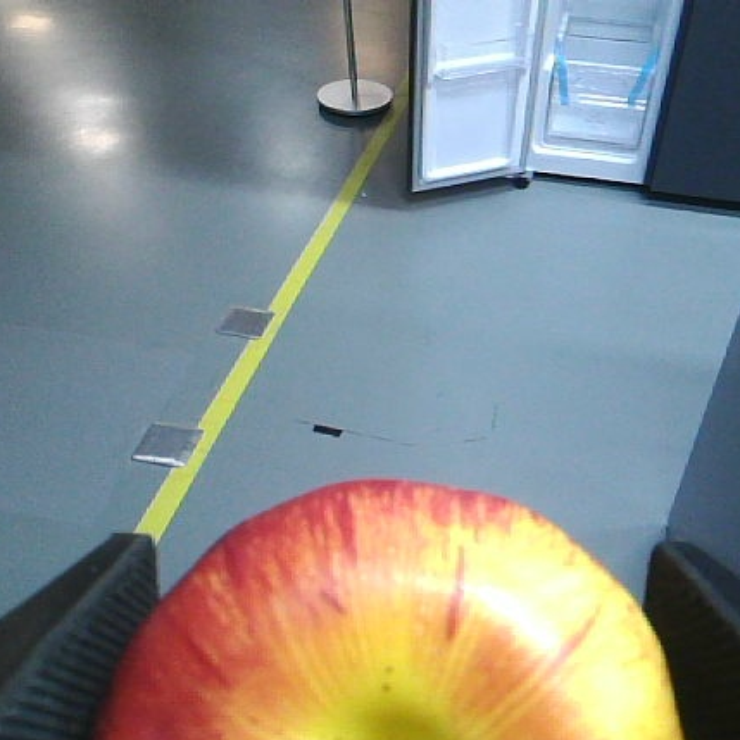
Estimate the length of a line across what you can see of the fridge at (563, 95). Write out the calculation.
Real size ≈ 73.4 cm
Endpoints: (413, 95), (661, 95)
Apparent size = 661 − 413 = 248 px
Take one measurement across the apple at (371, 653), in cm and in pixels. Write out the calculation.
Real size ≈ 6.0 cm
Endpoints: (126, 653), (661, 653)
Apparent size = 661 − 126 = 535 px
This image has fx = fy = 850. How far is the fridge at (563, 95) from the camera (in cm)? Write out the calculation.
Depth = focal length × real size ÷ apparent size = 850 × 73.4 ÷ 248 = 251.6 cm
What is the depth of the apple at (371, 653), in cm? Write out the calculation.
Depth = focal length × real size ÷ apparent size = 850 × 6.0 ÷ 535 = 9.5 cm
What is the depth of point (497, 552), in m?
0.097
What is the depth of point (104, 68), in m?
3.325
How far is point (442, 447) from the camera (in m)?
1.803
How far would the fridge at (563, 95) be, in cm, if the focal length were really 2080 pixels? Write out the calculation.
Depth = focal length × real size ÷ apparent size = 2080 × 73.4 ÷ 248 = 615.6 cm
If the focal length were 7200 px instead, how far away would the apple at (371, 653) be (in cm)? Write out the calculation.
Depth = focal length × real size ÷ apparent size = 7200 × 6.0 ÷ 535 = 80.7 cm
